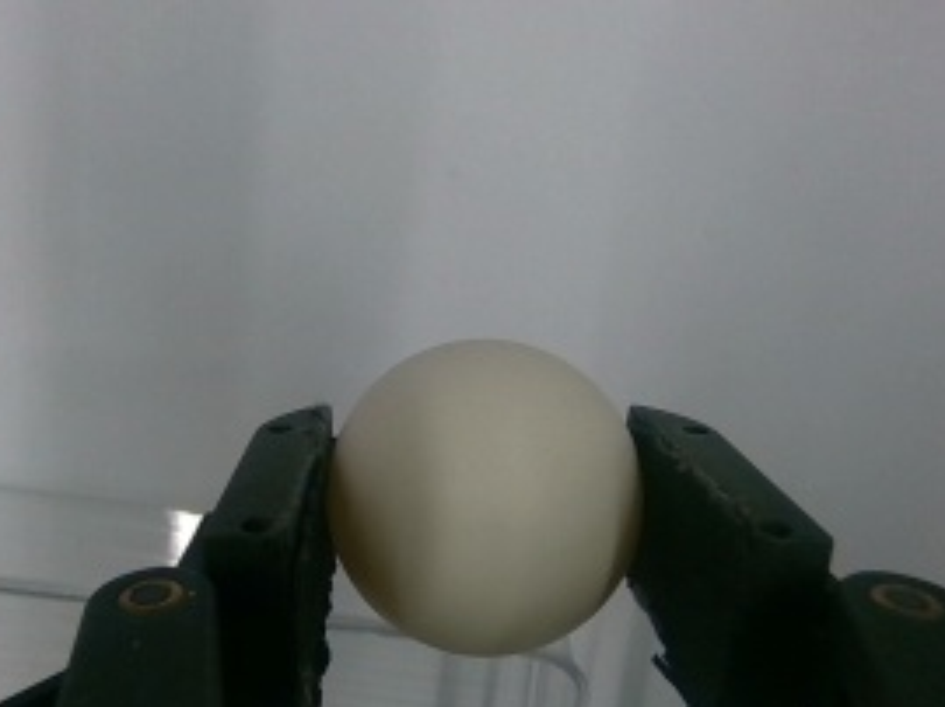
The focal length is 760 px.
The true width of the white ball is 3 centimetres.
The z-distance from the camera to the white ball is 8 centimetres.
